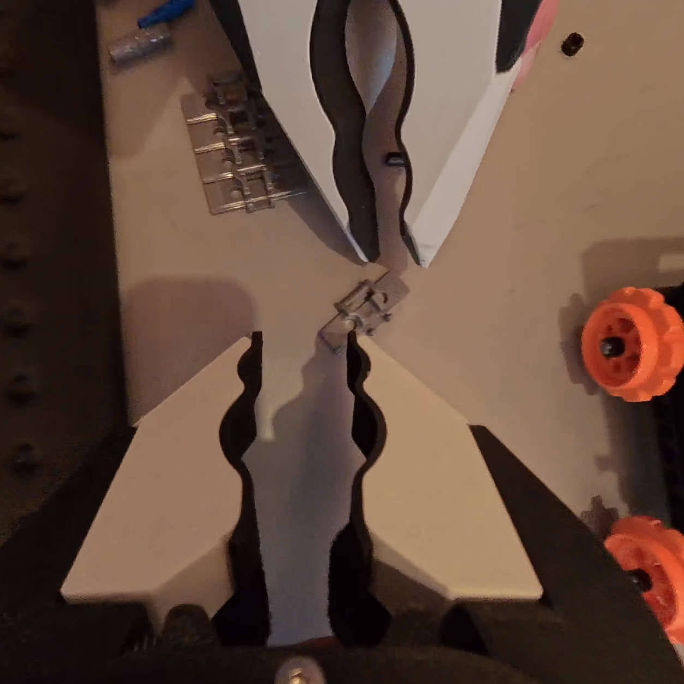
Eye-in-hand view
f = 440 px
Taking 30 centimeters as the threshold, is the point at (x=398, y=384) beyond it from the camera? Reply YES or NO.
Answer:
NO
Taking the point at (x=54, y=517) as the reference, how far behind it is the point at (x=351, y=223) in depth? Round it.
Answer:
8 centimeters
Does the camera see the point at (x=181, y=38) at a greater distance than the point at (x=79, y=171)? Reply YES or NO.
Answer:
YES
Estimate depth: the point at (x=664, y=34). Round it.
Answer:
22 centimeters
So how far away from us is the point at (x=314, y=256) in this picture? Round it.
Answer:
18 centimeters
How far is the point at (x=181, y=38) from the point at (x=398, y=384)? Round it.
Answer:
17 centimeters
